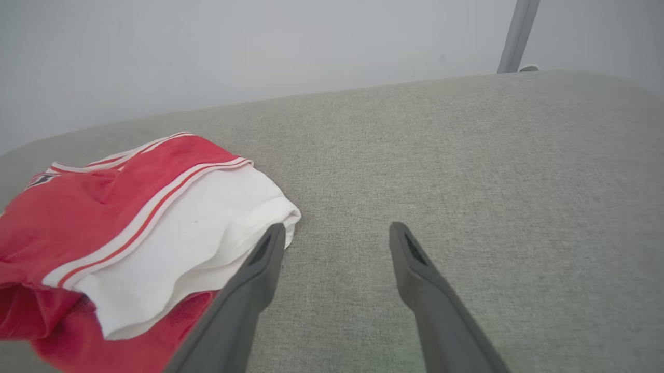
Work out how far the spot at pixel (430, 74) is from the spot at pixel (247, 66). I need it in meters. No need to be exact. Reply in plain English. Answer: The Euclidean distance from the spot at pixel (430, 74) to the spot at pixel (247, 66) measures 0.35 meters.
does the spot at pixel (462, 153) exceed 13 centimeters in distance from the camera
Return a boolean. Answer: true
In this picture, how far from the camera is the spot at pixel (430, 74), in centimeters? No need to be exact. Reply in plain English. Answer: The spot at pixel (430, 74) is at a depth of 48 centimeters.
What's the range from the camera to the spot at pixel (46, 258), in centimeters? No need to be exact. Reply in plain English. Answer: Looking through the camera, the spot at pixel (46, 258) is about 14 centimeters away.
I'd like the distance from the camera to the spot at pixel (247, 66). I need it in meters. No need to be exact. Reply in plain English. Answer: The distance from the camera to the spot at pixel (247, 66) is 0.48 meters.
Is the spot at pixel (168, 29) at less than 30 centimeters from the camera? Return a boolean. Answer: false
